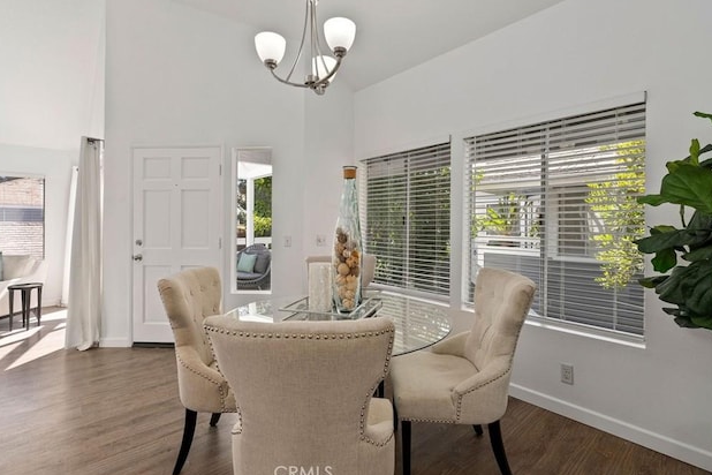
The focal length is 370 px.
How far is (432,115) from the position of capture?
338 cm

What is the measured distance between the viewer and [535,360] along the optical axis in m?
2.60

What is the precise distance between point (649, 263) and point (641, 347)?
19.3 inches

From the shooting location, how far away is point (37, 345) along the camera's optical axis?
3.71 meters

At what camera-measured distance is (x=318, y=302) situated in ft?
6.44

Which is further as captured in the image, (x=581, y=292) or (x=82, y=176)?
(x=82, y=176)

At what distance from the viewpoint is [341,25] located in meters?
2.00

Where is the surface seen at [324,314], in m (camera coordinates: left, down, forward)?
(0.16, 0.40, 1.90)

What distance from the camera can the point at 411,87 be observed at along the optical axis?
11.8 feet

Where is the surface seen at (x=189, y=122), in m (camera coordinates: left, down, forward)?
(1.70, -1.17, 3.74)

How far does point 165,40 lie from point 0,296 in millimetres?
3408

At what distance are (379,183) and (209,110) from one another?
1.93 m

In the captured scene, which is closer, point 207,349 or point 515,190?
point 207,349

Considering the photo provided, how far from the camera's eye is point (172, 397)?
104 inches

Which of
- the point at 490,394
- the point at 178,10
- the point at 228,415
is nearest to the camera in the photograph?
the point at 490,394

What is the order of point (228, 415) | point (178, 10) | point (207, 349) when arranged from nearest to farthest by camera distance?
point (207, 349), point (228, 415), point (178, 10)

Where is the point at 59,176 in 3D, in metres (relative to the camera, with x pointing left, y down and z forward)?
(4.43, -0.90, 5.46)

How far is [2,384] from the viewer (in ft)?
9.16

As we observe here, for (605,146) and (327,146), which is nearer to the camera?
(605,146)

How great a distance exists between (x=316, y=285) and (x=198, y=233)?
229 centimetres

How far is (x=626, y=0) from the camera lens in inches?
85.7

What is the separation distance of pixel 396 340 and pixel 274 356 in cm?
91

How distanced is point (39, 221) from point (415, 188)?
215 inches
